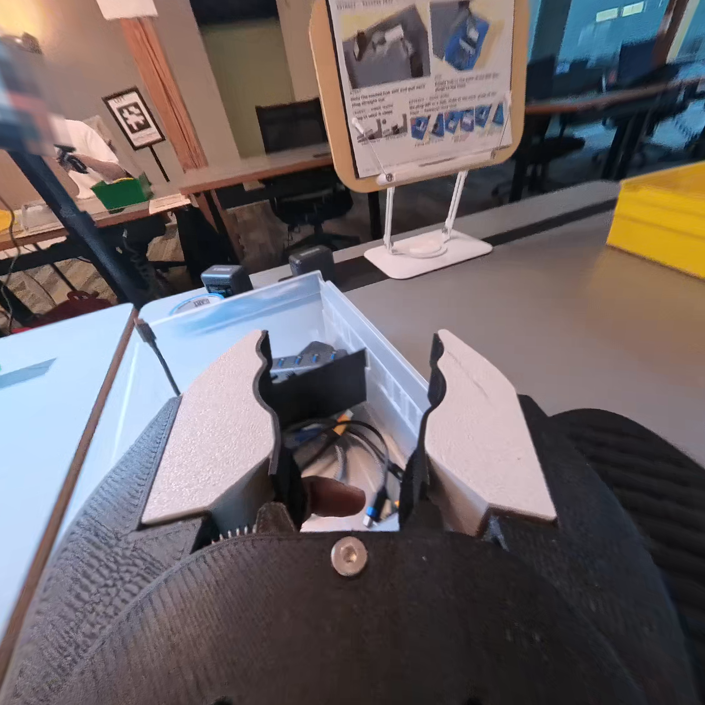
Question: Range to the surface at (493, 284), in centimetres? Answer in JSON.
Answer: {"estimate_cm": 48.8}

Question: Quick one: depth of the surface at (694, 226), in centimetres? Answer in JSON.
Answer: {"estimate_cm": 41.0}

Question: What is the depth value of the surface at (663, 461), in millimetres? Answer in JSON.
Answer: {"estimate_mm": 226}

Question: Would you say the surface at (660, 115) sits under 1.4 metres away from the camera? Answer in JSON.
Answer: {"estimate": false}

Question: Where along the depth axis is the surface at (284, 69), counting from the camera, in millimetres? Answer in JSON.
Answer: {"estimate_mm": 4975}

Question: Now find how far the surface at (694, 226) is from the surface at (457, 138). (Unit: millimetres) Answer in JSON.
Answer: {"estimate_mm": 355}

